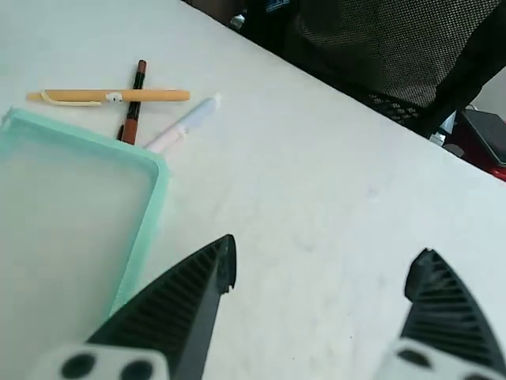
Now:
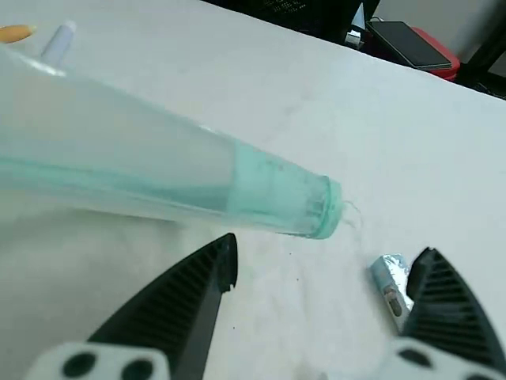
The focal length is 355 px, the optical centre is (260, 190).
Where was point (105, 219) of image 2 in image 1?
hidden
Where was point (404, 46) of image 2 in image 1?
[494, 142]
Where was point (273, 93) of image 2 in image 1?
[364, 173]
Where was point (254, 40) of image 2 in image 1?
[357, 124]
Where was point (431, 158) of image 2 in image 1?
[492, 268]
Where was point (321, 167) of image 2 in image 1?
[391, 249]
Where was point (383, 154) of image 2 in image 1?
[448, 252]
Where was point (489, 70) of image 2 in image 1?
out of view
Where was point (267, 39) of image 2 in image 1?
[368, 125]
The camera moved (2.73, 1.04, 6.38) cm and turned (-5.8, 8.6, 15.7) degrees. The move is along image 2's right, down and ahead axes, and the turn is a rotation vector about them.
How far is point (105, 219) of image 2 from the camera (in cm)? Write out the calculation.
In image 1: hidden, so can't triangulate
Estimated depth ≈ 21.2 cm
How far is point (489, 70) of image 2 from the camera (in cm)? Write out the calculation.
In image 1: out of view, so can't triangulate
Estimated depth ≈ 166.4 cm
